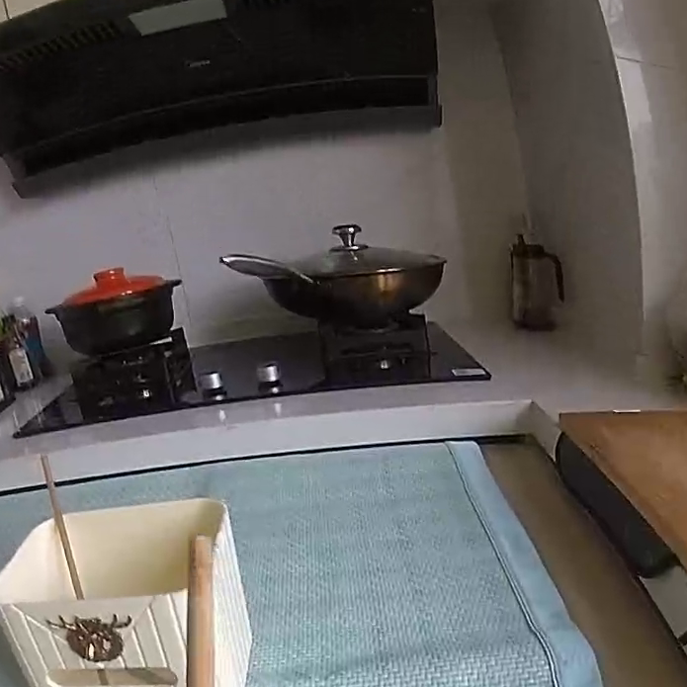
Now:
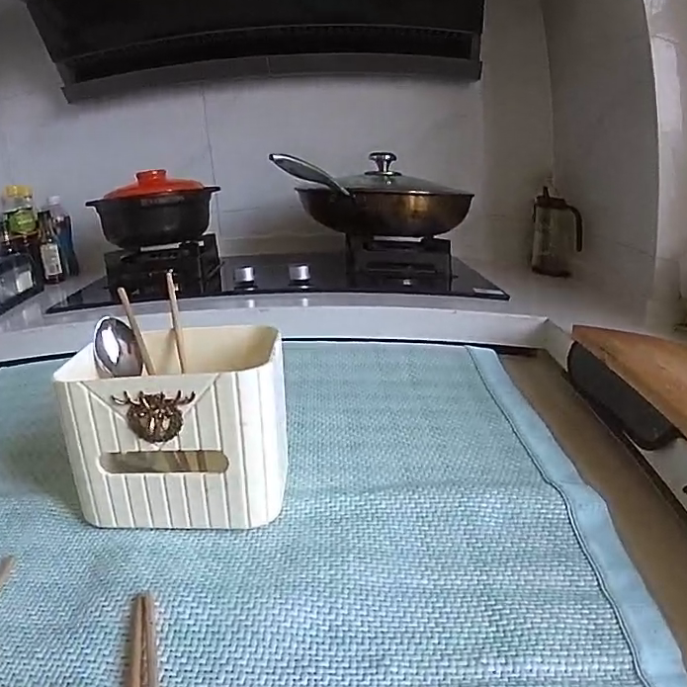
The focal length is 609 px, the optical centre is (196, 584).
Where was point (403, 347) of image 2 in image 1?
[381, 453]
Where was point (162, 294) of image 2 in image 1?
[133, 405]
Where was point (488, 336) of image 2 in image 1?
[470, 428]
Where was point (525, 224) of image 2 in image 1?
[503, 274]
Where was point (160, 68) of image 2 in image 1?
[109, 153]
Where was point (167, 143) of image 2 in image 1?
[127, 229]
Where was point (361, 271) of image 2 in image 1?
[335, 360]
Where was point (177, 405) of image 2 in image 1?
[115, 629]
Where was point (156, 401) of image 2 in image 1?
[93, 626]
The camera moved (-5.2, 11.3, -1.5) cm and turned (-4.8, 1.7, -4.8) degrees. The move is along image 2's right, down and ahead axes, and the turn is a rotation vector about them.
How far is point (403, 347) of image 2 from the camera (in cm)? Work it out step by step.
Match in image 1: (381, 453)
Lens distortion: too large to triangulate
Depth by eye ~ 76.1 cm
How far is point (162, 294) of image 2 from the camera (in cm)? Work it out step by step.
Match in image 1: (133, 405)
Lens distortion: too large to triangulate
Depth by eye ~ 95.1 cm
